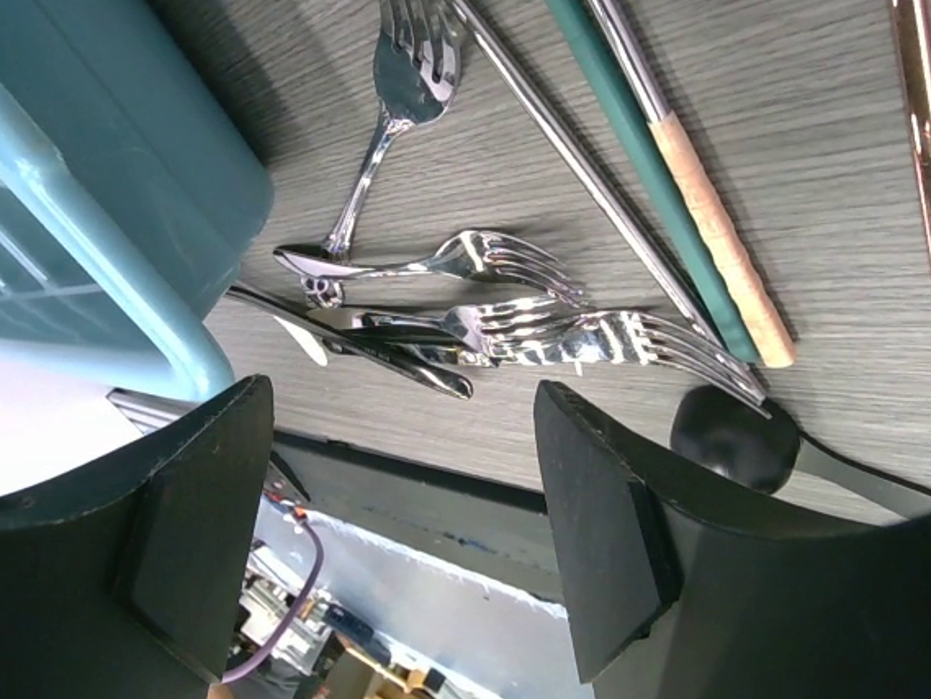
**Question:** How far from the camera would you say the light blue tray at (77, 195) is?
[A] 23.1 cm [B] 34.7 cm [C] 15.4 cm [D] 10.2 cm
**Answer:** [C]

**Question:** Is the thin silver fork at (416, 56) inside 4.4 cm of the manipulator's finger tips?
[A] No [B] Yes
**Answer:** [A]

**Question:** Please report the left/right offset of the light blue tray from the gripper.
[A] right 7.8 cm [B] left 7.8 cm
**Answer:** [B]

